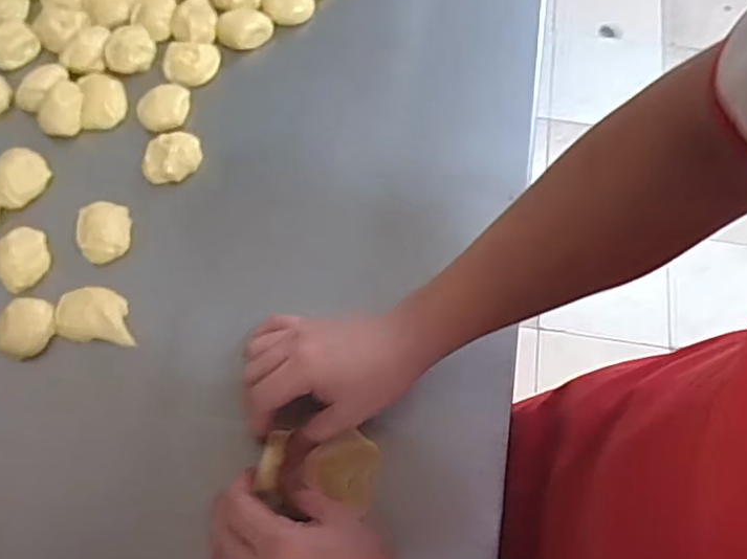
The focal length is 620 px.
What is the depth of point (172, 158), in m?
0.572
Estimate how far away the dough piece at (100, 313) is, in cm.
52.9
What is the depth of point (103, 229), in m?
0.548
